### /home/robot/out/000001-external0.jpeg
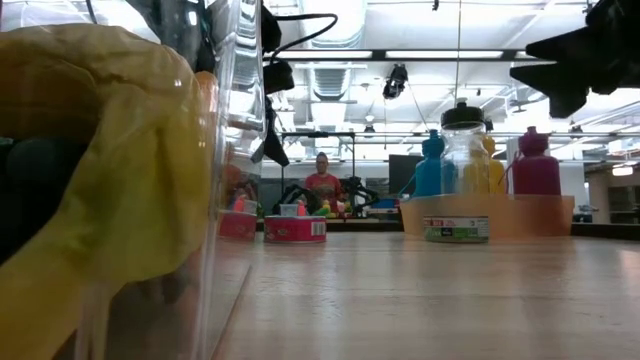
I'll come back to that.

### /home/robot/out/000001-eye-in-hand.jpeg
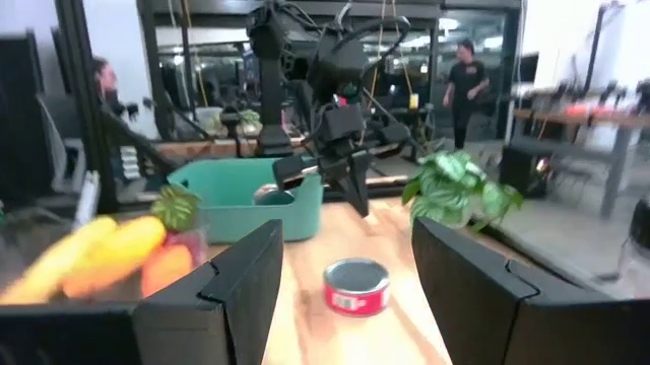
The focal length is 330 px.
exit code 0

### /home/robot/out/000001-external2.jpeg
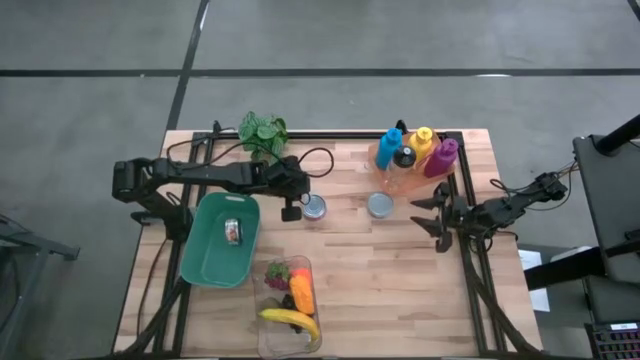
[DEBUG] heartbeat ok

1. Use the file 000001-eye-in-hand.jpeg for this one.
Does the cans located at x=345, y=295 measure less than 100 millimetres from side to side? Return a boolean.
true
